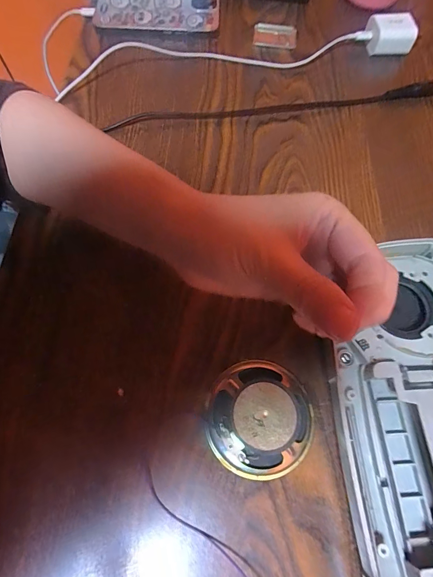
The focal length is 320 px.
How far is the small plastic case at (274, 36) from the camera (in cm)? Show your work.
Edges: (253, 34), (296, 38)
Actual size ≈ 4.7 cm
Size in pixels = sqrt((296 - 253)^2 + (38 - 34)^2) = 43 px
Distance = focal length * actual size / size in pixels = 320 * 4.7 / 43 = 35.0 cm
